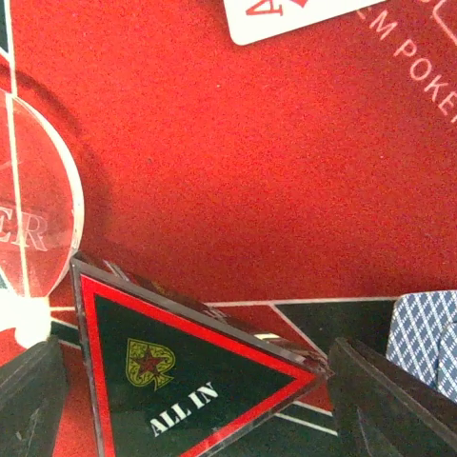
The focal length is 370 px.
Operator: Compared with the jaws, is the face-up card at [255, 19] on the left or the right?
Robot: My answer: right.
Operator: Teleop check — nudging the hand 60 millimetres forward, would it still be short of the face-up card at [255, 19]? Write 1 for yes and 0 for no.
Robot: 0
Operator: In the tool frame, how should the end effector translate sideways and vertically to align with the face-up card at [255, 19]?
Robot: You'd move 13 millimetres right and 78 millimetres up.
